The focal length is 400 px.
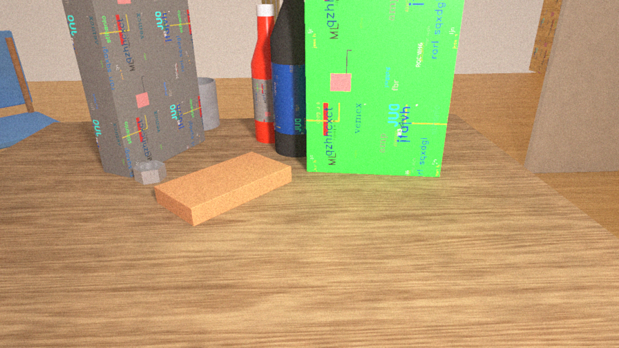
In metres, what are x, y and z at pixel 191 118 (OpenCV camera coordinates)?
(-0.206, -0.097, 0.696)

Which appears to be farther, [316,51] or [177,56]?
[177,56]

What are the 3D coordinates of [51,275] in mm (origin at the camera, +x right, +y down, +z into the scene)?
(-254, 100, 394)

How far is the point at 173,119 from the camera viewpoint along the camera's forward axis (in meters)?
0.656

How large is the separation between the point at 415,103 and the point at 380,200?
143mm

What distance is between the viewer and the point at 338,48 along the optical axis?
53.0cm

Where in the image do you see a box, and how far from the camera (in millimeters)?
(222, 187), 511 millimeters

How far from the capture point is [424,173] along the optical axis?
59.0 cm

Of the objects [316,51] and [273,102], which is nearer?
[316,51]

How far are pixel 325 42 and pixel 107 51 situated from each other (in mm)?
287

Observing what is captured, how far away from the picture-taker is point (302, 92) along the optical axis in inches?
24.42

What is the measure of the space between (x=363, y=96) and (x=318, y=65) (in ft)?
0.248

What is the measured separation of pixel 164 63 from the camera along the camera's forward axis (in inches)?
24.39

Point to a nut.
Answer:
(148, 174)

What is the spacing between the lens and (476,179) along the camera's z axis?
0.581m

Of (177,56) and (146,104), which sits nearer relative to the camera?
(146,104)

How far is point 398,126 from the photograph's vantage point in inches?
22.22

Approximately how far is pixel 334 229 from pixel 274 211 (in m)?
0.084

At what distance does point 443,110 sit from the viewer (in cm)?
54.7
